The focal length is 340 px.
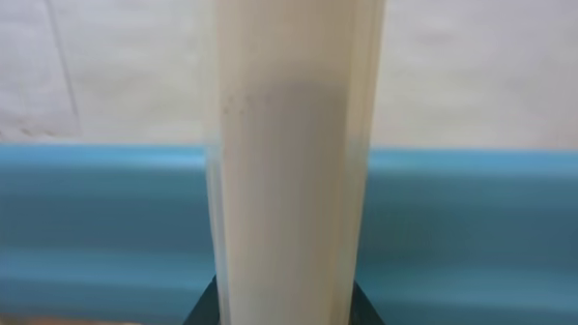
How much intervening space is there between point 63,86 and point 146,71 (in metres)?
0.103

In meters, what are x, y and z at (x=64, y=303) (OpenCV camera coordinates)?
(-0.094, 0.059, 0.137)

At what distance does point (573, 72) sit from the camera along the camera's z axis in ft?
1.172

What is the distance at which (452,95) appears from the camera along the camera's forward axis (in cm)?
37.0

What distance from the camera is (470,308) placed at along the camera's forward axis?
125 millimetres

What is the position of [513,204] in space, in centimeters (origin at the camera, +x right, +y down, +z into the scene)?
(8.0, 1.5, 12.2)

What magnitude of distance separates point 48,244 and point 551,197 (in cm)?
19.5

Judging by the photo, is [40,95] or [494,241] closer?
[494,241]

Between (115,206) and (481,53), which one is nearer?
(115,206)

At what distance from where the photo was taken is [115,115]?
396 millimetres

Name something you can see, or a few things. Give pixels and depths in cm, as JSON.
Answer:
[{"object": "white pipette", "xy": [288, 168], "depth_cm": 5.4}]

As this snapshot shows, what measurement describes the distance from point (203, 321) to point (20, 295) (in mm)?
123

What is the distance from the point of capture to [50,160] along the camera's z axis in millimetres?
132

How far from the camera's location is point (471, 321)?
12.5 centimetres

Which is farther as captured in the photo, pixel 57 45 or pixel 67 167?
pixel 57 45

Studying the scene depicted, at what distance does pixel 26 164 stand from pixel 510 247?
0.189 metres

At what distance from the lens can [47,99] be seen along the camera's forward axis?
0.393 metres

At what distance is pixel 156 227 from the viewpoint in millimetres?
132
